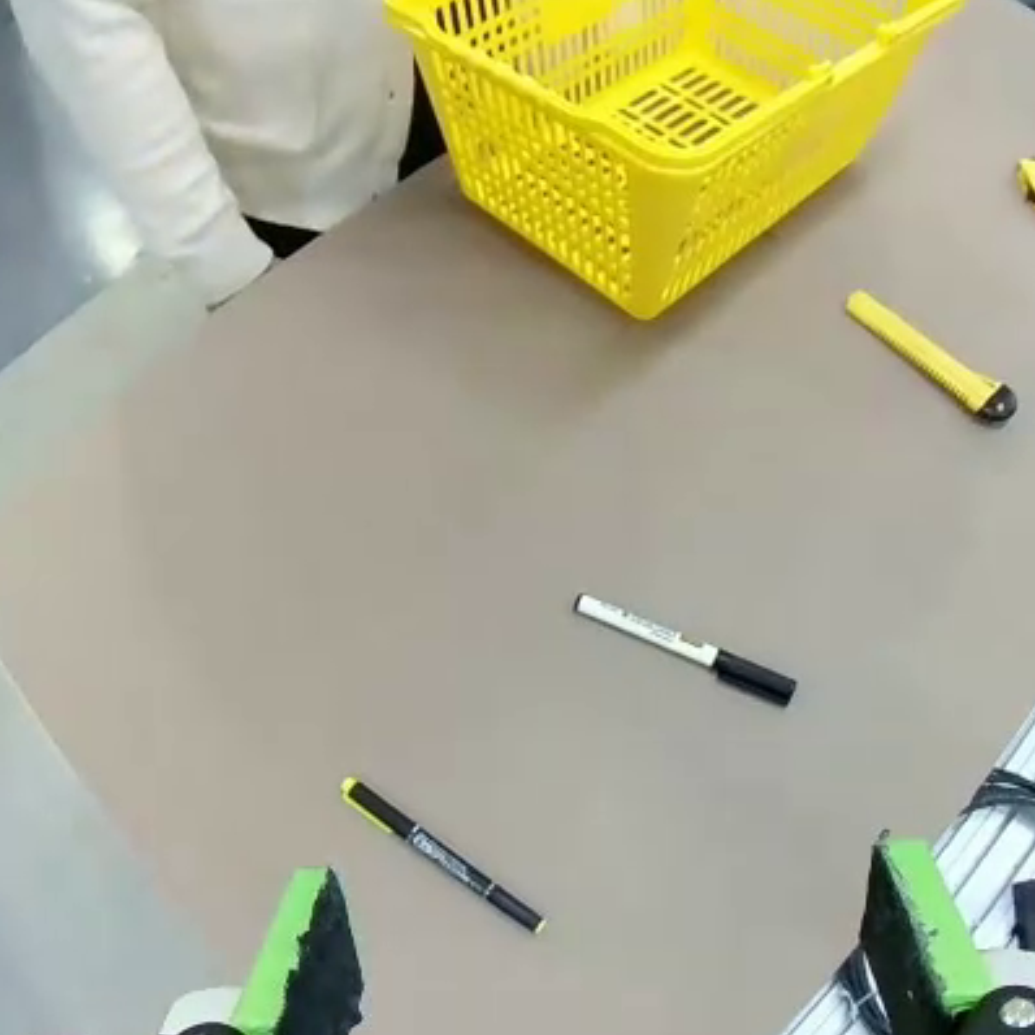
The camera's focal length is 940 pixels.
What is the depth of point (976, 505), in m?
0.590
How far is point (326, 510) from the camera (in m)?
0.566
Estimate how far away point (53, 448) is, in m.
1.583
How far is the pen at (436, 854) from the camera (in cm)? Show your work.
Real size ≈ 13.3 cm
Opposite edges: (344, 785), (540, 931)
Size in the image = sqrt((540 - 344)^2 + (931 - 785)^2) = 244 px
Depth = focal length * real size / size in the image = 940 * 13.3 / 244 = 51.2 cm
